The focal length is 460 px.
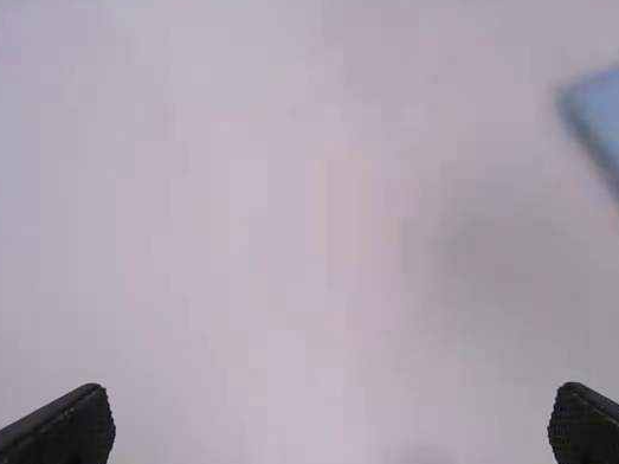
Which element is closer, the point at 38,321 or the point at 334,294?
the point at 38,321

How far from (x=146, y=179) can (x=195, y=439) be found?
0.141 meters

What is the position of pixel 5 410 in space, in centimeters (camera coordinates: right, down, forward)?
(-12.8, 7.5, 19.9)

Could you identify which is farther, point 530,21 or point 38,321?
point 530,21

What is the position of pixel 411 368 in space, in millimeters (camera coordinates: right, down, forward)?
(62, 83, 276)

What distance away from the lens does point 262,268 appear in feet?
0.878

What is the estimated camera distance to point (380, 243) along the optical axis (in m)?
0.305

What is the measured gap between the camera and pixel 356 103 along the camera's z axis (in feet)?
1.145

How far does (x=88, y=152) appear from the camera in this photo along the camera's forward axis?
0.258 m

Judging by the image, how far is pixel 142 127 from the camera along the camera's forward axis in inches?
10.88

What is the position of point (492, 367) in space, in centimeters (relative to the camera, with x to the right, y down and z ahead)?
(12.2, 9.0, 29.8)

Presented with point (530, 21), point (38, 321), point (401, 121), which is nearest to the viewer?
point (38, 321)

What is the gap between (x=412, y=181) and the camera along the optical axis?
1.108ft

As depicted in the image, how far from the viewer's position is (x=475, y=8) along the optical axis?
0.469 m

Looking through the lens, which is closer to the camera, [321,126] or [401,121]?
[321,126]

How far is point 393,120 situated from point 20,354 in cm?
28.1

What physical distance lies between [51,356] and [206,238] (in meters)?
0.094

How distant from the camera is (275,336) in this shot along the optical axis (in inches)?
10.00

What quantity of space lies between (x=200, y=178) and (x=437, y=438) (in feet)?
0.678

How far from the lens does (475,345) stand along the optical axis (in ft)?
0.982

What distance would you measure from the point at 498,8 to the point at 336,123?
290 mm

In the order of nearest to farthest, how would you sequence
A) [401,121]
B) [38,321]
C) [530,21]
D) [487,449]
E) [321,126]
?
[38,321] < [487,449] < [321,126] < [401,121] < [530,21]

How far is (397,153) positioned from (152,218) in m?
0.182
